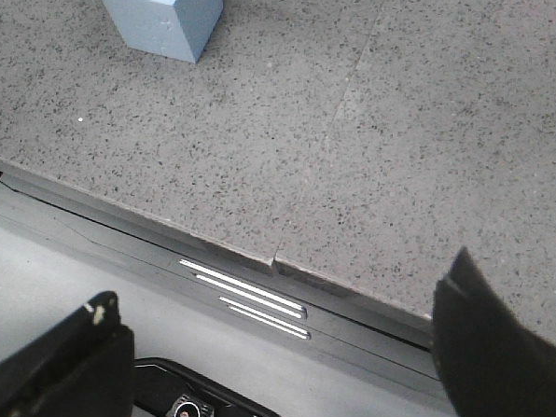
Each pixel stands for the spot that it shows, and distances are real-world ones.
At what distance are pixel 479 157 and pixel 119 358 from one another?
26.8 centimetres

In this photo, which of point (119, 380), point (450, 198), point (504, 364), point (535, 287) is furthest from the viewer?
point (450, 198)

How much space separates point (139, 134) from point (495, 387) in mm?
295

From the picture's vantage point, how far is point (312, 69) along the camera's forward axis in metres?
0.341

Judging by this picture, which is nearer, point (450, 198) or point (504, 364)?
point (504, 364)

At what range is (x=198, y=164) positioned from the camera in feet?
1.048

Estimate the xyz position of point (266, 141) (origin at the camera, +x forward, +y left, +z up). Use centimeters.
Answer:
(32.2, 0.8, 4.7)

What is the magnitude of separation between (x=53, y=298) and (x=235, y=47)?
0.837 metres

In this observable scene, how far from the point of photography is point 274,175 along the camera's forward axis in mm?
312

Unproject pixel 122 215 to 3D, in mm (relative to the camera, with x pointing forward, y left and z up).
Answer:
(330, 112, -5)

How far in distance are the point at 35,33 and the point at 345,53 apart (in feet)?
0.837

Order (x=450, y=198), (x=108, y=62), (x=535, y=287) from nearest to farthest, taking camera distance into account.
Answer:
(x=535, y=287), (x=450, y=198), (x=108, y=62)

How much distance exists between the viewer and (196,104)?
1.109 feet

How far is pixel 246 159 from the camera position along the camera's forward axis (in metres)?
0.318

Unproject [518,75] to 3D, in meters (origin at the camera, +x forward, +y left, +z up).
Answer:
(0.325, -0.168, 0.093)

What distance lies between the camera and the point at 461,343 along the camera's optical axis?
10.1cm

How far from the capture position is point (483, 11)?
34.8cm

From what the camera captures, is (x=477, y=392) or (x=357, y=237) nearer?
(x=477, y=392)

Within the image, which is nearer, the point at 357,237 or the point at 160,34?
the point at 357,237

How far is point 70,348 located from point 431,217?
0.809ft

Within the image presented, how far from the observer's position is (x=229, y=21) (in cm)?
36.4

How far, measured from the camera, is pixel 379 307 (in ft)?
0.949

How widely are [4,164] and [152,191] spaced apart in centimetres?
12.1
